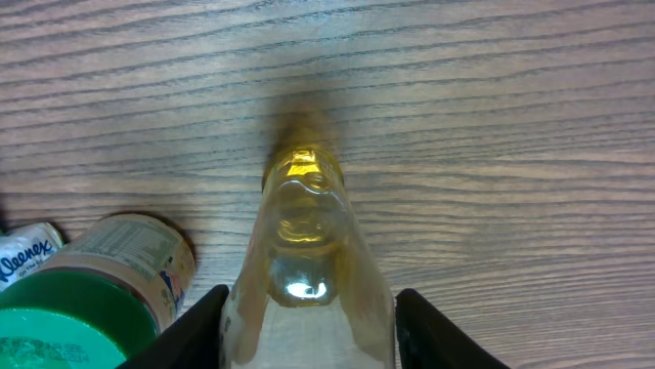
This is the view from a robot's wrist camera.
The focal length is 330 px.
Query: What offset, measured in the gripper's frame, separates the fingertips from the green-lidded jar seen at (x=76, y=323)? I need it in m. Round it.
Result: 0.09 metres to the left, 0.02 metres down and 0.01 metres forward
